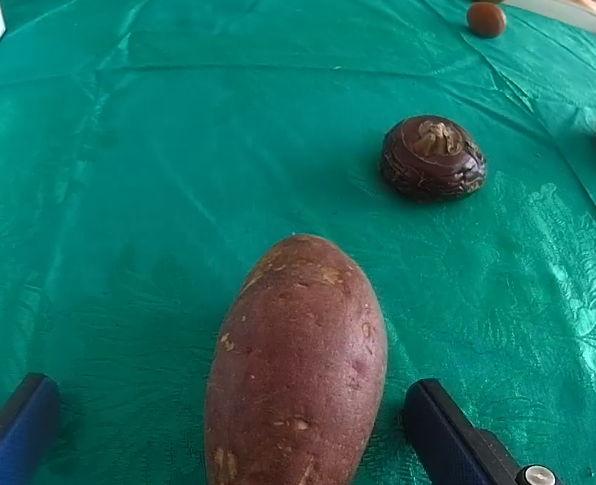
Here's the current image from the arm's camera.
range to the sweet potato at (291, 424) - 7.9 cm
the green worktop at (162, 129) / the sweet potato at (291, 424) distance - 14.3 cm
sensor-to-point (233, 321) distance - 9.6 cm
the green worktop at (162, 129) depth estimate - 18.0 cm
